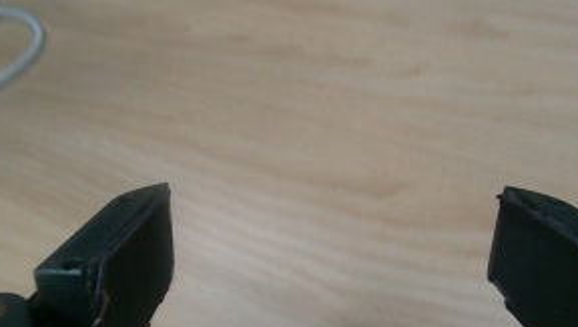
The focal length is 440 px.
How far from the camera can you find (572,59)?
0.910ft

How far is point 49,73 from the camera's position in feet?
0.966

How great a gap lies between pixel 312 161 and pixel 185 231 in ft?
0.237

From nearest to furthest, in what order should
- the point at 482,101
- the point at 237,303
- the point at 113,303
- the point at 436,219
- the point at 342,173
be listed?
the point at 113,303 → the point at 237,303 → the point at 436,219 → the point at 342,173 → the point at 482,101

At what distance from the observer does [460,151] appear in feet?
0.735

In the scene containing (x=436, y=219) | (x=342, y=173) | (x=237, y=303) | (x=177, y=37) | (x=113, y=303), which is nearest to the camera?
(x=113, y=303)

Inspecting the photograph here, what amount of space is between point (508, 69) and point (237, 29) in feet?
0.604

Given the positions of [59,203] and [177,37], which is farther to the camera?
[177,37]

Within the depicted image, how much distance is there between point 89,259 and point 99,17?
333 millimetres

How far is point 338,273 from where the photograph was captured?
177mm

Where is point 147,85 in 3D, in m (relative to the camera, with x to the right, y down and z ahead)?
(-0.089, -0.049, 0.279)

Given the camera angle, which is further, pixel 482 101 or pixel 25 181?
pixel 482 101

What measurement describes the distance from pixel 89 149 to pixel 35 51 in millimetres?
121

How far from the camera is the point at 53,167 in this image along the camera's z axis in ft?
0.755

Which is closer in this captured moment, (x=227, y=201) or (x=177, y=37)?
(x=227, y=201)

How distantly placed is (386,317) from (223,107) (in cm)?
15.3

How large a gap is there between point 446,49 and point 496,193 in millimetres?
126

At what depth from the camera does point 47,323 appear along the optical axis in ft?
0.208

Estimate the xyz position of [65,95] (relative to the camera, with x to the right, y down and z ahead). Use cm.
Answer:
(-14.0, -4.3, 27.5)

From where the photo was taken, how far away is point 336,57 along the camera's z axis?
0.956 ft

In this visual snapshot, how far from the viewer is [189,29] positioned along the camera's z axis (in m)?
0.328

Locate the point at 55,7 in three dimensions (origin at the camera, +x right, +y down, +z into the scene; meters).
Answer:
(-0.192, -0.128, 0.365)

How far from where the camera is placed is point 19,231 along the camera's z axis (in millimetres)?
200
